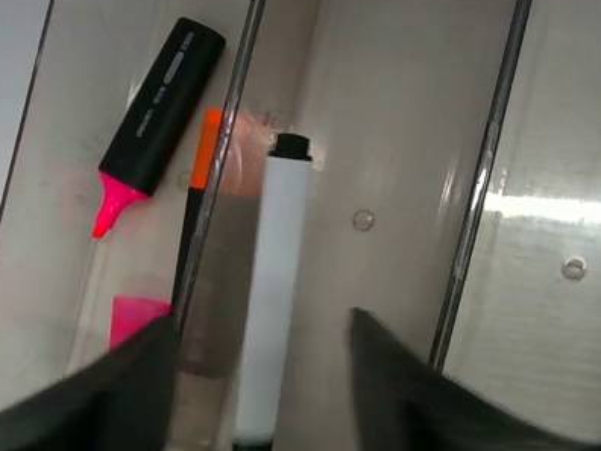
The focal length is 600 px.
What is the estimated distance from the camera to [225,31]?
0.844ft

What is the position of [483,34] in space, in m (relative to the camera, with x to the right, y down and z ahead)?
(0.069, -0.072, 0.231)

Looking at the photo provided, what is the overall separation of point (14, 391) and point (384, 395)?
190 mm

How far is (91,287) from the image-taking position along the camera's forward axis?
10.19 inches

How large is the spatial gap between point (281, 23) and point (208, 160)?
2.36 inches

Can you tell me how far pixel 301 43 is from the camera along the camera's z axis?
238 mm

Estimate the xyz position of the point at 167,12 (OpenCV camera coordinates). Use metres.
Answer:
(-0.059, -0.094, 0.266)

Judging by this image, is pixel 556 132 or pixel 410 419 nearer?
pixel 410 419

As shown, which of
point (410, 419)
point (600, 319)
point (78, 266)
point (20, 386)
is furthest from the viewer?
point (78, 266)

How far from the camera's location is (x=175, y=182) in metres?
0.255

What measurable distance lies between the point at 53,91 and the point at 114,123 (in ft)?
0.135

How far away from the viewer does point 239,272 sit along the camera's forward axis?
0.230m

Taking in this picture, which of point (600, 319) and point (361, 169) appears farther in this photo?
point (361, 169)

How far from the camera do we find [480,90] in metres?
0.229

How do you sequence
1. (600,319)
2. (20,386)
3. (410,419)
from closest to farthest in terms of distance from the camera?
(410,419) → (600,319) → (20,386)

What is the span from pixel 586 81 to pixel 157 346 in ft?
0.601

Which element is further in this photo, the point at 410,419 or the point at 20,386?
the point at 20,386

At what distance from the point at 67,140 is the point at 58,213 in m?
0.029

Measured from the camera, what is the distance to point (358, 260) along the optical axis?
0.233 m

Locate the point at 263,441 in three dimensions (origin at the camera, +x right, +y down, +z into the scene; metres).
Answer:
(-0.012, 0.071, 0.194)

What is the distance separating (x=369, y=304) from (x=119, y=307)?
0.336 ft

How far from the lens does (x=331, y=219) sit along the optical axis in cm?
23.6

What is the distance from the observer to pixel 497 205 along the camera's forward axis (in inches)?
8.80
